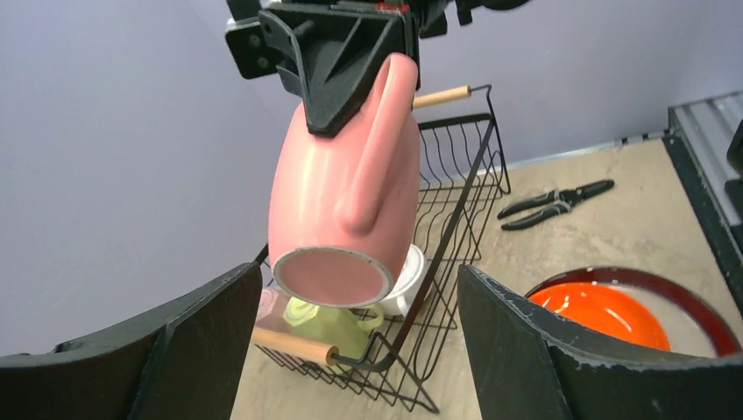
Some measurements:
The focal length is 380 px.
Identify whether the red-orange plate at pixel <602, 308> is left or right of the gripper in the image. Use a full sentence.
Relative to the gripper, the red-orange plate at pixel <602, 308> is on the right.
With 1.8 centimetres more along my pointing direction, would I still be short of the salmon mug at pixel <344, 192>?
Yes.
Tool tip moves 5 centimetres along its heading. Still short of the red-orange plate at pixel <602, 308> afterwards?
Yes.
What lateral offset do the fingertips have to make up to be aligned with the salmon mug at pixel <344, 192>? Use a full sentence.
To be in line with the salmon mug at pixel <344, 192>, the fingertips should slide 0.7 centimetres left.
